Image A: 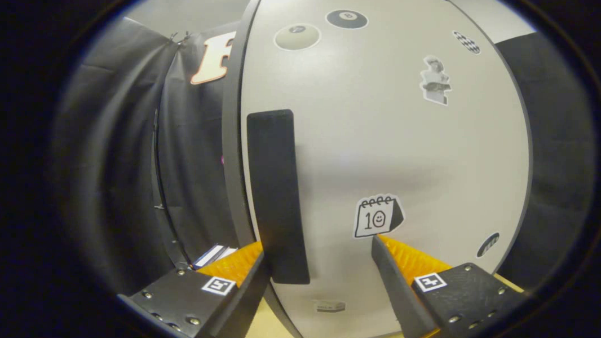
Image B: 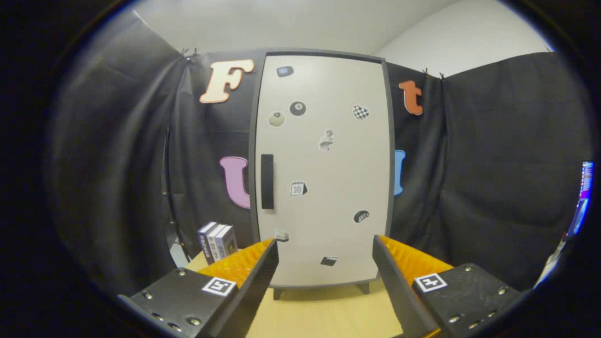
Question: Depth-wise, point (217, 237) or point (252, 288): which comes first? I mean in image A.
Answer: point (252, 288)

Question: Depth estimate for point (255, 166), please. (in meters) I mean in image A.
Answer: 0.107

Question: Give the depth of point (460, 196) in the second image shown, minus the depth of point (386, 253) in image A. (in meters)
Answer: 0.744

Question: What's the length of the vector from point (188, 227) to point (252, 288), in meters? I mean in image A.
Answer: 0.810

